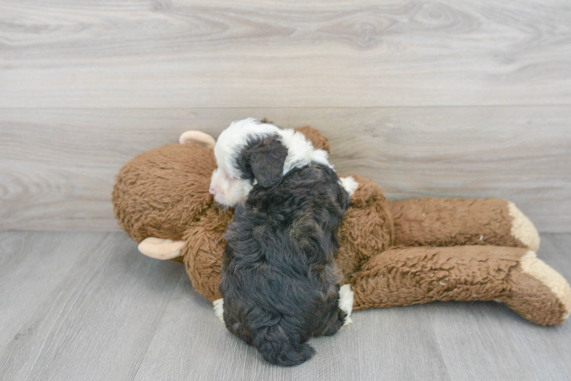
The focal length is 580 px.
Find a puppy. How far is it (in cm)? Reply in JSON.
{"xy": [278, 240], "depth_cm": 58.9}
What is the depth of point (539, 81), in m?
0.708
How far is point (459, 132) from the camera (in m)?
0.741
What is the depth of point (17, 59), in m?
0.732
